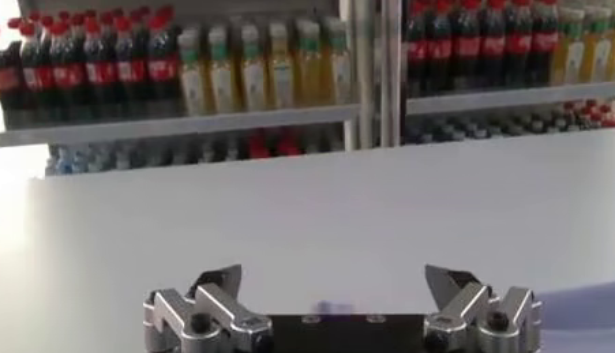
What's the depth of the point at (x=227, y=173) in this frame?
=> about 56.0 centimeters
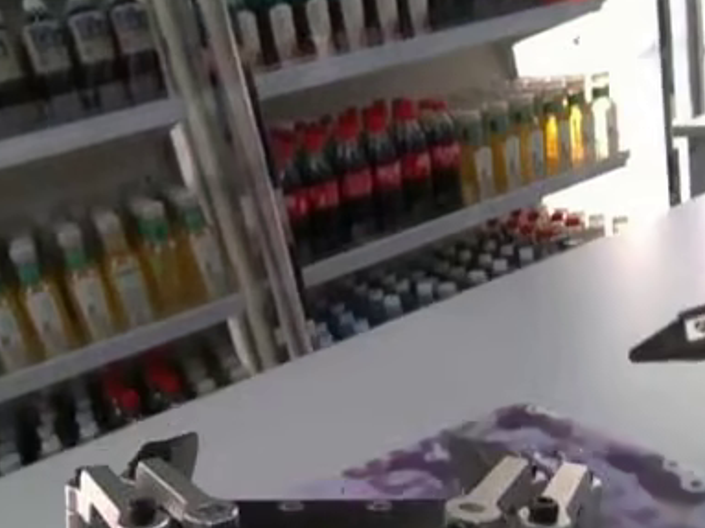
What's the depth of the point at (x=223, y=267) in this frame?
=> about 109.1 centimeters
